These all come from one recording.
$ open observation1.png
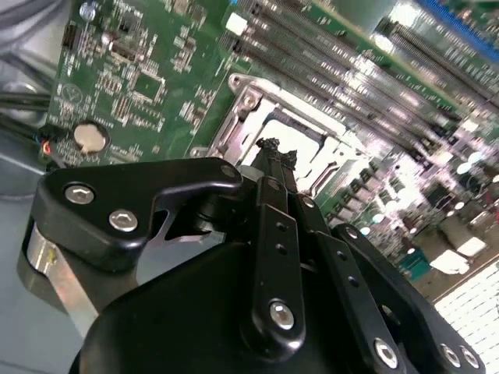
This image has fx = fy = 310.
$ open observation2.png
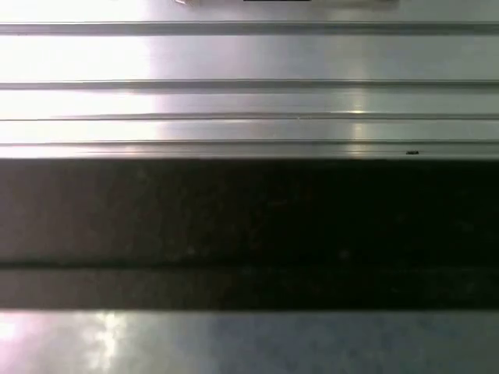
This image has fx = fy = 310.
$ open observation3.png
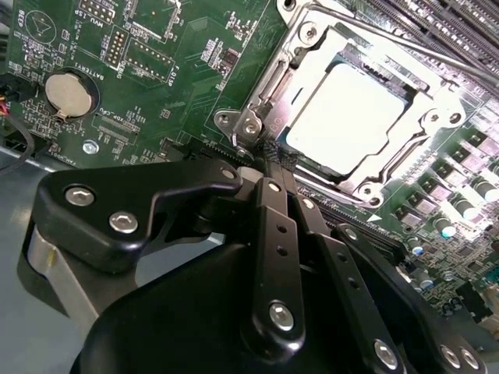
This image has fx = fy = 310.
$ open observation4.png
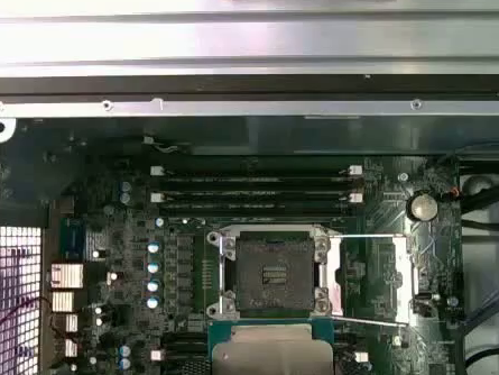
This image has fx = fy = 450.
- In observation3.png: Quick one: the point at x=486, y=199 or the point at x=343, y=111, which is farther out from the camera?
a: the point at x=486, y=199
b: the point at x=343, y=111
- a
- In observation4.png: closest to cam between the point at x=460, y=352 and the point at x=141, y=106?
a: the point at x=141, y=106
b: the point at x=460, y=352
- a
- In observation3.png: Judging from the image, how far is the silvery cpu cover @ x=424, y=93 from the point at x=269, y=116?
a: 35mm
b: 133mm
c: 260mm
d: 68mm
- d
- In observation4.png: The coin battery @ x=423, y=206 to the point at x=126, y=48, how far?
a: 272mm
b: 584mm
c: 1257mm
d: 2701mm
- a
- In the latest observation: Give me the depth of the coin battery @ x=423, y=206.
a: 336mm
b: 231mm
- a
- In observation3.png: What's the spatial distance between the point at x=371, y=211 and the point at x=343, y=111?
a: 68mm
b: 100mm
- a
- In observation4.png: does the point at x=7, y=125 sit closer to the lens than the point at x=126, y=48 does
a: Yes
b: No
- a
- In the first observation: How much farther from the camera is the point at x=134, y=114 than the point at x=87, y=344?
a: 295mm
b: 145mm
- b
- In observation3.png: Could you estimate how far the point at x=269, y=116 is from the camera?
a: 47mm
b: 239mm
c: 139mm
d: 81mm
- c
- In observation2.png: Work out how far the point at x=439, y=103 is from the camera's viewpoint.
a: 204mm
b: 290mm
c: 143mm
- a
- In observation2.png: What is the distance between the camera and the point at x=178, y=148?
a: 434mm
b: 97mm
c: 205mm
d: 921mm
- c
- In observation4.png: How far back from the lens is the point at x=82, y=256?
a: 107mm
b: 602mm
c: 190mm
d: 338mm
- d
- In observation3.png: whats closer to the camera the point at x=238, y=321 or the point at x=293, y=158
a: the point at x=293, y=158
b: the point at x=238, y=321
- b
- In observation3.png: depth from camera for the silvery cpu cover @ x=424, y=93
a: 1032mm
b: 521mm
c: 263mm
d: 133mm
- d
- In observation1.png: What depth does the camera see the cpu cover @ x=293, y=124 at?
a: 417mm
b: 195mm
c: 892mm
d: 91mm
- b
